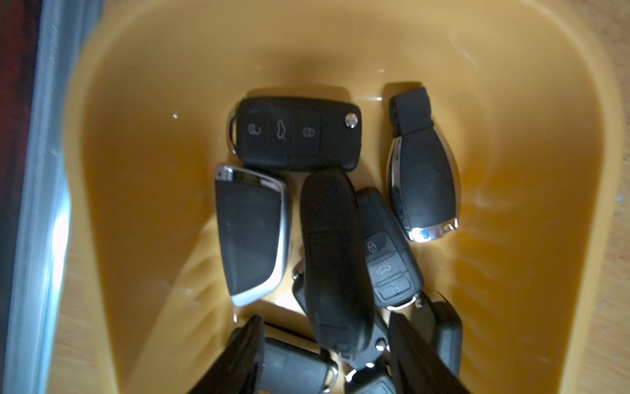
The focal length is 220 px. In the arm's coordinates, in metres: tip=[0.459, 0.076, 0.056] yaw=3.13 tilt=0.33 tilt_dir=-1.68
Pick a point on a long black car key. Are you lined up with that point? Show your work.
Long black car key: pixel (336, 255)
Spot straight below the gripper: (323, 324)
Gap right in the image ≈ 0.006 m
Gap up in the image ≈ 0.027 m
Image right, in the arm's axes = (cos(yaw), sin(yaw)) = (cos(3.13), sin(3.13)) = (-1.000, 0.012)
Image up, in the arm's axes = (-sin(yaw), cos(yaw)) = (-0.012, -1.000)
Move = gap right × image right + gap up × image up = 0.006 × (-1.000, 0.012) + 0.027 × (-0.012, -1.000) = (-0.006, -0.027) m
New position = tip + move = (0.459, 0.076) + (-0.006, -0.027) = (0.453, 0.049) m
Length of the move = √((-0.006)² + (-0.027)²) = 0.028 m
Lined up (within 0.02 m)? 0.028 ≥ 0.02, so no
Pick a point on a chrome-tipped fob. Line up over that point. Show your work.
Chrome-tipped fob: pixel (422, 177)
Spot straight below the gripper: (323, 324)
Gap right in the image ≈ 0.054 m
Gap up in the image ≈ 0.057 m
Image right, in the arm's axes = (cos(yaw), sin(yaw)) = (cos(3.13), sin(3.13)) = (-1.000, 0.012)
Image up, in the arm's axes = (-sin(yaw), cos(yaw)) = (-0.012, -1.000)
Move = gap right × image right + gap up × image up = 0.054 × (-1.000, 0.012) + 0.057 × (-0.012, -1.000) = (-0.055, -0.056) m
New position = tip + move = (0.459, 0.076) + (-0.055, -0.056) = (0.404, 0.020) m
Length of the move = √((-0.055)² + (-0.056)²) = 0.078 m
Lined up before moving (within 0.02 m)? 0.078 ≥ 0.02, so no
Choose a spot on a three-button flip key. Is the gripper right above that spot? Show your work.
Three-button flip key: pixel (296, 132)
Spot straight below the gripper: (323, 324)
Gap right in the image ≈ -0.012 m
Gap up in the image ≈ 0.079 m
Image right, in the arm's axes = (cos(yaw), sin(yaw)) = (cos(3.13), sin(3.13)) = (-1.000, 0.012)
Image up, in the arm's axes = (-sin(yaw), cos(yaw)) = (-0.012, -1.000)
Move = gap right × image right + gap up × image up = -0.012 × (-1.000, 0.012) + 0.079 × (-0.012, -1.000) = (0.011, -0.079) m
New position = tip + move = (0.459, 0.076) + (0.011, -0.079) = (0.470, -0.003) m
Length of the move = √(0.011² + (-0.079)²) = 0.080 m
Lined up (within 0.02 m)? 0.080 ≥ 0.02, so no
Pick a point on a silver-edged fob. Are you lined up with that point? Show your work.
Silver-edged fob: pixel (252, 235)
Spot straight below the gripper: (323, 324)
Gap right in the image ≈ -0.036 m
Gap up in the image ≈ 0.029 m
Image right, in the arm's axes = (cos(yaw), sin(yaw)) = (cos(3.13), sin(3.13)) = (-1.000, 0.012)
Image up, in the arm's axes = (-sin(yaw), cos(yaw)) = (-0.012, -1.000)
Move = gap right × image right + gap up × image up = -0.036 × (-1.000, 0.012) + 0.029 × (-0.012, -1.000) = (0.036, -0.029) m
New position = tip + move = (0.459, 0.076) + (0.036, -0.029) = (0.495, 0.047) m
Length of the move = √(0.036² + (-0.029)²) = 0.046 m
Lined up (within 0.02 m)? 0.046 ≥ 0.02, so no
